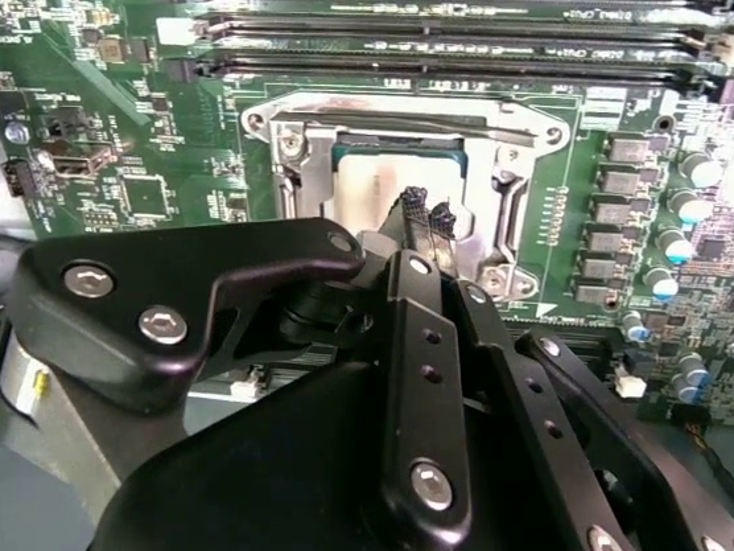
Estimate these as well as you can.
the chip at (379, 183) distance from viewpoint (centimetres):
16.7
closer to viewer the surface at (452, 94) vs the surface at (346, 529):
surface at (346, 529)
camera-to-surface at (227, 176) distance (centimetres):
18.2
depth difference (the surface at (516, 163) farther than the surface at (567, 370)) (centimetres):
4.8
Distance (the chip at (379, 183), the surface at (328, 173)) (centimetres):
1.7
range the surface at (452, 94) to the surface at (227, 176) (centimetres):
8.1
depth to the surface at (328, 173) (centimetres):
16.8
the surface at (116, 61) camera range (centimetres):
16.3
